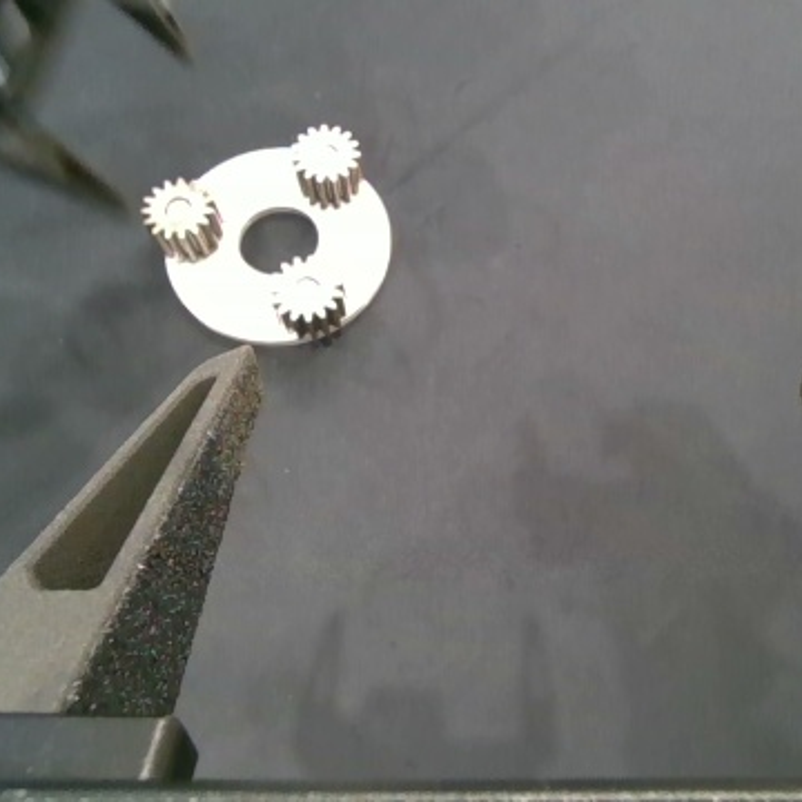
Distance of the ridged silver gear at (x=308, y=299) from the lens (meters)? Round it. About 0.41 m
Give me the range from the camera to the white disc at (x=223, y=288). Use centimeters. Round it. About 44 cm
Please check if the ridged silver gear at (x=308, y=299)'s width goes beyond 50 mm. No
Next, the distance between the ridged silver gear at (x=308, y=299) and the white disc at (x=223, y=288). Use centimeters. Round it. About 7 cm
